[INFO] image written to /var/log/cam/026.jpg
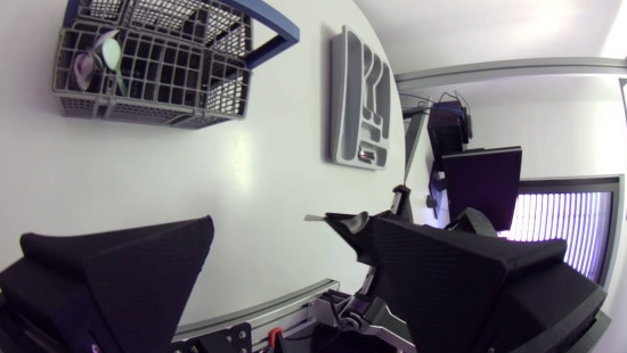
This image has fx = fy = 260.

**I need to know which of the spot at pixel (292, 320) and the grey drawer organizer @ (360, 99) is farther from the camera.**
grey drawer organizer @ (360, 99)

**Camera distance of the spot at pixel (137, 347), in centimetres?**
4.8

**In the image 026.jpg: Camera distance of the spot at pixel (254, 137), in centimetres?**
44.1

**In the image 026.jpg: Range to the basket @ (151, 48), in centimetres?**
18.7

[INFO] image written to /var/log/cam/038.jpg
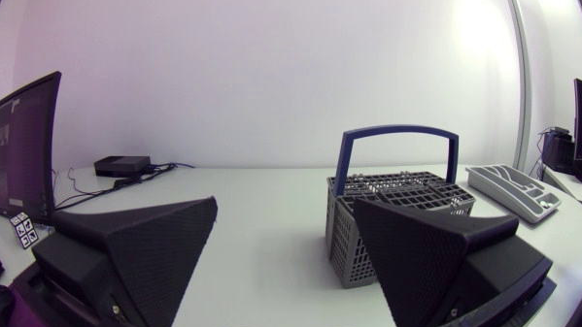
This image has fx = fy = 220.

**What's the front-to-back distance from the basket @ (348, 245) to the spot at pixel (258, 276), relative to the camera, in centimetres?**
4.3

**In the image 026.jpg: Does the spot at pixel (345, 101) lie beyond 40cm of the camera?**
Yep.

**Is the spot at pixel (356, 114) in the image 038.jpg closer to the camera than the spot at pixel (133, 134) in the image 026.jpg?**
Nope.

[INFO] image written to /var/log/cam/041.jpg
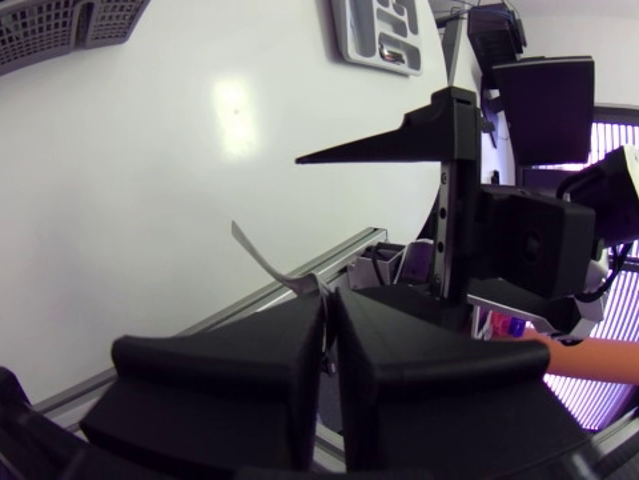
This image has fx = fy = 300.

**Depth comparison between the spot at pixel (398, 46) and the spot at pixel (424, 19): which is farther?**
spot at pixel (424, 19)

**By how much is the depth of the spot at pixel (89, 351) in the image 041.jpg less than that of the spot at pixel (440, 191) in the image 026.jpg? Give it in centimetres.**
135.0

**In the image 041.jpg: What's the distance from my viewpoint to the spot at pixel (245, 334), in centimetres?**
5.9

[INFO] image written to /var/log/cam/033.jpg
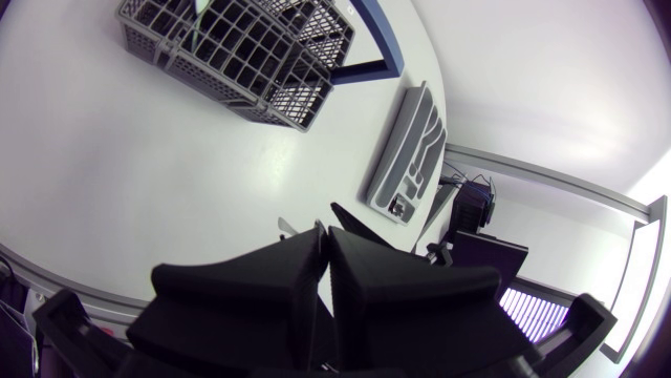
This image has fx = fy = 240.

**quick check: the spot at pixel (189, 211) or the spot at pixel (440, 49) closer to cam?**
spot at pixel (189, 211)

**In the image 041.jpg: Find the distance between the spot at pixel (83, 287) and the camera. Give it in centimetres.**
22.1

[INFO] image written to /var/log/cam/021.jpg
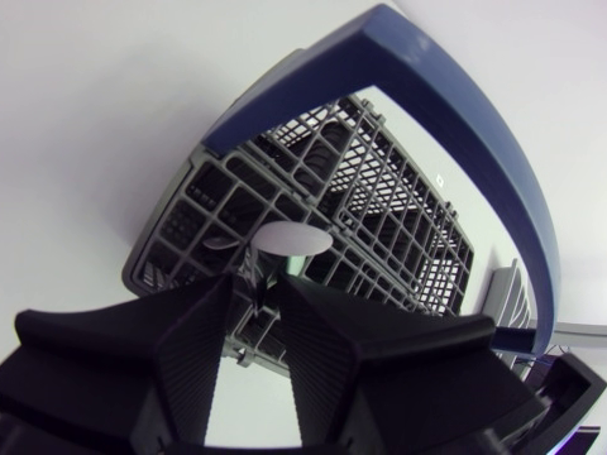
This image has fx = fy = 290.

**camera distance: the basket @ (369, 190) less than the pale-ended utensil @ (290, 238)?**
Nope.

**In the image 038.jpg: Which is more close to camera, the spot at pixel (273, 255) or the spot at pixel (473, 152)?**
spot at pixel (273, 255)

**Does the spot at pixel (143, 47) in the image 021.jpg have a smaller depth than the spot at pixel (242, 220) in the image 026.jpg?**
Yep.

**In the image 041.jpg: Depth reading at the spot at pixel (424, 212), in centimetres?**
71.0

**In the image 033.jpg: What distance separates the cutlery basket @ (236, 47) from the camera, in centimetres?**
16.5

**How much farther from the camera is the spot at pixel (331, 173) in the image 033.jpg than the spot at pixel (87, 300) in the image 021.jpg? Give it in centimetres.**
29.1

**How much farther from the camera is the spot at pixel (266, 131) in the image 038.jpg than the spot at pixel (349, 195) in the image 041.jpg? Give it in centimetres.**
29.5

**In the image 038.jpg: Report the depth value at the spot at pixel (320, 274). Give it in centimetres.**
30.2

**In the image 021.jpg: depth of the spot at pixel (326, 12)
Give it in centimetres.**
30.7

